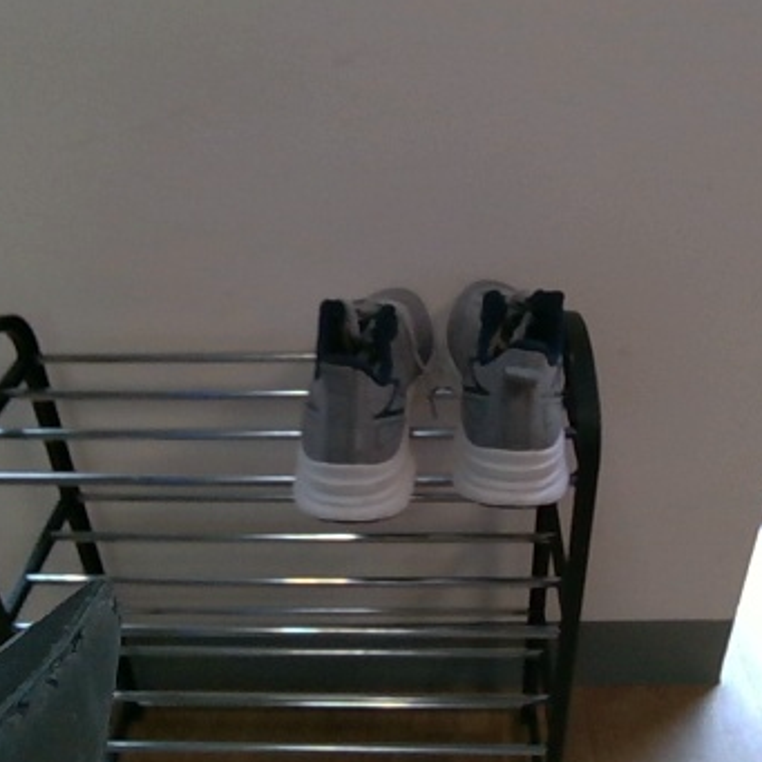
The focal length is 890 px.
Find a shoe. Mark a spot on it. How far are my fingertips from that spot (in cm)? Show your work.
Where the fingertips would meet: pixel (488, 612), depth ≈ 10.0 cm
Shoe: pixel (356, 470), depth ≈ 53.0 cm
Forward = object depth - fingertip depth = 53.0 - 10.0 = 43.0 cm
Right of the fingertips ≈ -4.5 cm
Down from the fingertips ≈ 1.2 cm
Straight-line distance = √(forward² + right² + down²) = √(43.0² + (-4.5)² + 1.2²) = 43.3 cm
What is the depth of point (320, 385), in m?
0.517
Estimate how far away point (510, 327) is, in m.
0.523
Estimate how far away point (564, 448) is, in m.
0.543
